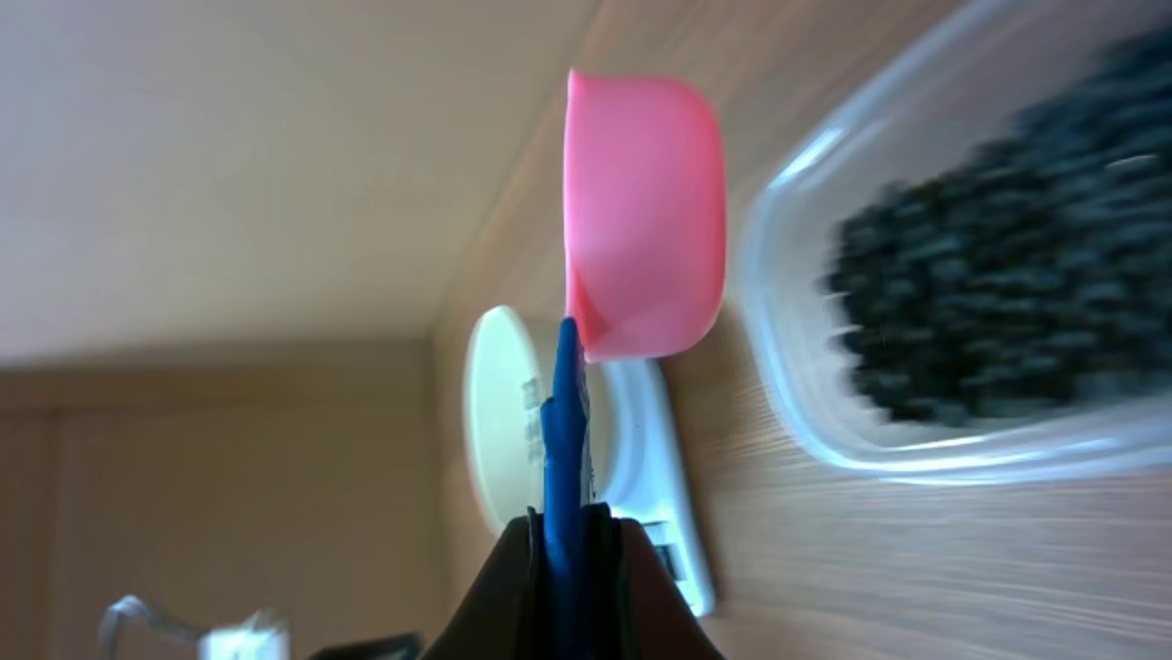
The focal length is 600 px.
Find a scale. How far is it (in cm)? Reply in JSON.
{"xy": [641, 486], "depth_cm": 40.8}
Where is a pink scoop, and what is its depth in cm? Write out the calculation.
Pixel: (645, 162)
Edge pixels: (644, 77), (644, 356)
Size in the image = 356 - 77 = 279 px
Real size ≈ 6.3 cm
Distance from the camera = focal length * real size / size in the image = 600 * 6.3 / 279 = 13.5 cm
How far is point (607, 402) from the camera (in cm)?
40.1
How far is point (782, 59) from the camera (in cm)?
31.1
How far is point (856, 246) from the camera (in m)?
0.226
